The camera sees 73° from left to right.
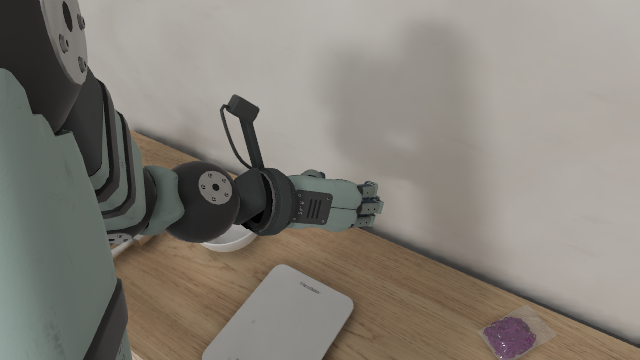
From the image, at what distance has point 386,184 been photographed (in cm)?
77.3

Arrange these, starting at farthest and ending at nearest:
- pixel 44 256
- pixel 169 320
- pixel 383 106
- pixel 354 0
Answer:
pixel 169 320 → pixel 383 106 → pixel 354 0 → pixel 44 256

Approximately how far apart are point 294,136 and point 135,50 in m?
0.43

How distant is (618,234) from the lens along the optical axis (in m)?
0.58

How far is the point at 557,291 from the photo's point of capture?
0.70m

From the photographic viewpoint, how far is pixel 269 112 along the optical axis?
831mm

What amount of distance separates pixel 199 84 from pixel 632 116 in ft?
2.44

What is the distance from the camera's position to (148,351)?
2.368 feet

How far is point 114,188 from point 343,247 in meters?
0.66

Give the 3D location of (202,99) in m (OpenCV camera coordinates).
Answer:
(-0.253, -0.174, 0.932)

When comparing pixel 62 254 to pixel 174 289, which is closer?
pixel 62 254

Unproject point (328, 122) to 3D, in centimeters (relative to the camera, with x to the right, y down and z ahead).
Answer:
(1.5, -10.1, 75.6)

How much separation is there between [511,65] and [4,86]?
529mm

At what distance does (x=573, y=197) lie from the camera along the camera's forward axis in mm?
581

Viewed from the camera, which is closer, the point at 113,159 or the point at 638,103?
the point at 113,159

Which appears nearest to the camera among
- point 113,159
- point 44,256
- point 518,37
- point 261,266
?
point 44,256

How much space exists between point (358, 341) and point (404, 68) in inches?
17.13

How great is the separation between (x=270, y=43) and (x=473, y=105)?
343mm

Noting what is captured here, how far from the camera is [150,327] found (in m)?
0.75

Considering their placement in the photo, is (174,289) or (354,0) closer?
(354,0)

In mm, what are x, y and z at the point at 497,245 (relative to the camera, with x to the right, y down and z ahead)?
(293, 108, 714)

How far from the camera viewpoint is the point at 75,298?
0.12 meters

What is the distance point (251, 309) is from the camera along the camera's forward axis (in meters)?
0.74
